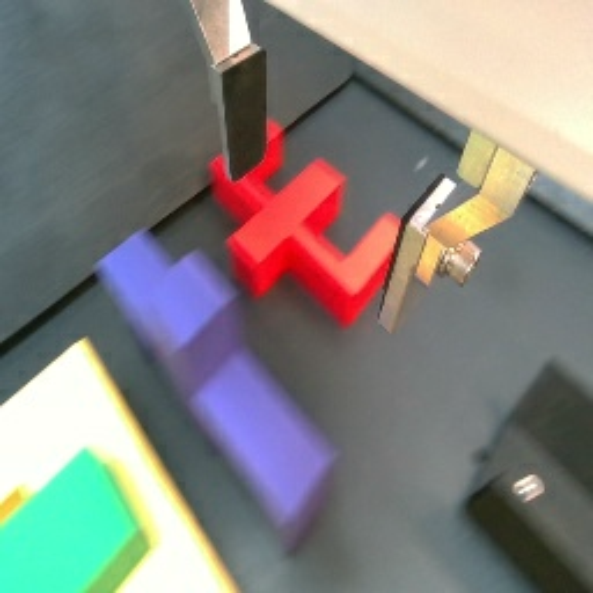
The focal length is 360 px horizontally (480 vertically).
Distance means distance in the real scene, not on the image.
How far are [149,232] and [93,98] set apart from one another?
8.7cm

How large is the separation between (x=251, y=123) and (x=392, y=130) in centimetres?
29.4

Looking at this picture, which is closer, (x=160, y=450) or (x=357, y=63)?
(x=160, y=450)

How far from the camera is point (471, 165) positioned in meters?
0.099

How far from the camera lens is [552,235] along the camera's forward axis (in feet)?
1.061

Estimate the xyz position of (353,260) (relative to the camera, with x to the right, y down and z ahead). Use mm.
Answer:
(47, -21, 266)

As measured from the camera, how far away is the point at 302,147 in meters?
0.373

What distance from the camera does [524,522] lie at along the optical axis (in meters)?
0.179

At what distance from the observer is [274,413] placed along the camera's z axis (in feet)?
0.571

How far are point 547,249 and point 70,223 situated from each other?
15.55 inches

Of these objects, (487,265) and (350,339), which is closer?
(350,339)

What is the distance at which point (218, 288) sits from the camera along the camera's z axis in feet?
0.541

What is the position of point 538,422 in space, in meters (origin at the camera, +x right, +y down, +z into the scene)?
(0.158, 0.059, 0.228)

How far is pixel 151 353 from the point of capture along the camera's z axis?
22.7cm

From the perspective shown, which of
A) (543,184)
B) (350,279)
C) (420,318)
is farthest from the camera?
(543,184)

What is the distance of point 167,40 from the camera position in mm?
305

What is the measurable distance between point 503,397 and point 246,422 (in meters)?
0.189

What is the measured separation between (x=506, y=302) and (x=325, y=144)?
203mm

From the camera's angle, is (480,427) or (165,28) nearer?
(480,427)

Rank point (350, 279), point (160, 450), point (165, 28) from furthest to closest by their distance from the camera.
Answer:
1. point (165, 28)
2. point (350, 279)
3. point (160, 450)

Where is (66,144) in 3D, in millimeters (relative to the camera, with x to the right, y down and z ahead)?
(-167, -87, 269)

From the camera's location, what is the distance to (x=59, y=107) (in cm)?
26.6

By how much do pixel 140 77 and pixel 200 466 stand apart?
0.771 ft
